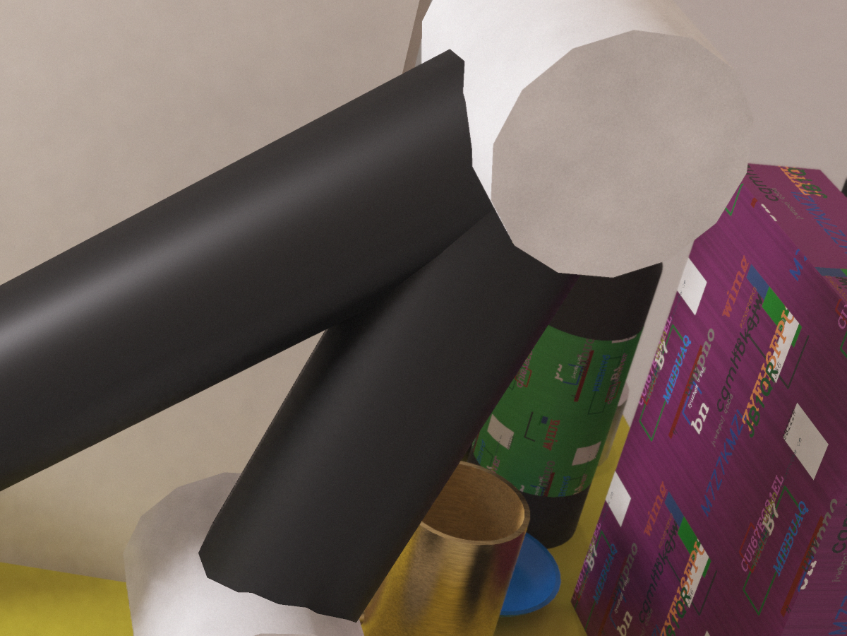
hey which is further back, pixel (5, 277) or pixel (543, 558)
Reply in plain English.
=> Pixel (543, 558) is further away.
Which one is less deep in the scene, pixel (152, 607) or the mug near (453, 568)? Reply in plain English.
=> Pixel (152, 607).
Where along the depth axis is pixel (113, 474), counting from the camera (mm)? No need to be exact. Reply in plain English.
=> 914 millimetres.
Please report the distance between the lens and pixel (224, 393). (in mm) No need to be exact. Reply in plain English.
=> 890 millimetres.
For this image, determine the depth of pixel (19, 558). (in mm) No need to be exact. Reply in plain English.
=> Somewhere near 940 millimetres.
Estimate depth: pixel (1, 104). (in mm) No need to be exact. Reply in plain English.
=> Estimated at 807 millimetres.
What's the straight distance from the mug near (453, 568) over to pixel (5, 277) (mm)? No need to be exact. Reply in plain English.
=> Roughly 261 millimetres.
